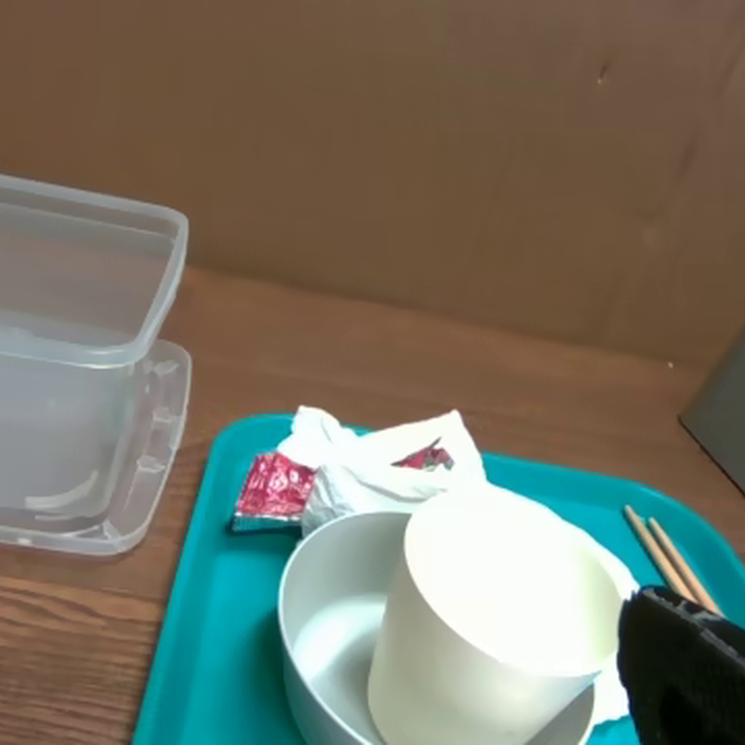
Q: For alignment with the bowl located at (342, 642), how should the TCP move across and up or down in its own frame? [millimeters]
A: right: 17 millimeters, then down: 155 millimeters
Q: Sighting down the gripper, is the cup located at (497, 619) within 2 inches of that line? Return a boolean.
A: false
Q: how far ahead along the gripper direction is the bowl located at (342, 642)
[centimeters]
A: approx. 13.5 centimeters
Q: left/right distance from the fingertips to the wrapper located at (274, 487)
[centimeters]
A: left: 1.3 centimeters
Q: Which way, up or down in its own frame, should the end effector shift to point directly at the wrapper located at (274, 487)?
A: down
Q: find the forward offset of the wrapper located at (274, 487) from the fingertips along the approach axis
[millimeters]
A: approx. 200 millimeters
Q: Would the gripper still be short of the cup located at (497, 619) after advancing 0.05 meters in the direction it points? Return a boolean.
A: true
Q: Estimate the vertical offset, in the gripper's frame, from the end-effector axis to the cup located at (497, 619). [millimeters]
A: down: 83 millimeters
